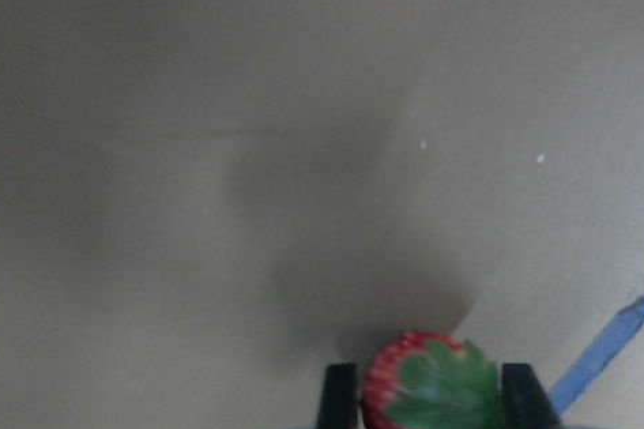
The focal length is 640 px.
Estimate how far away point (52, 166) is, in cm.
11.7
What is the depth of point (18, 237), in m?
0.125
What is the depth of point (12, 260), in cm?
12.8
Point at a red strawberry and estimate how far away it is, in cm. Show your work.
Position in the image: (430, 388)
Opposite edges: (363, 381), (503, 422)
Apparent size = sqrt((503 - 363)**2 + (422 - 381)**2) = 146 px
Real size ~ 3.2 cm
Distance from the camera = focal length * real size / apparent size = 640 * 3.2 / 146 = 14.0 cm
